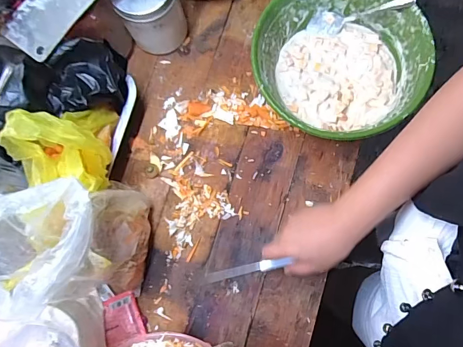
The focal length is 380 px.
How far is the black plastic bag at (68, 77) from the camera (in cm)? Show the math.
Edges: (22, 76), (126, 76)
True span ≈ 14.0 cm
Apparent span = 126 - 22 = 104 px
Depth = focal length · true span / apparent span = 380 · 14.0 / 104 = 51.2 cm
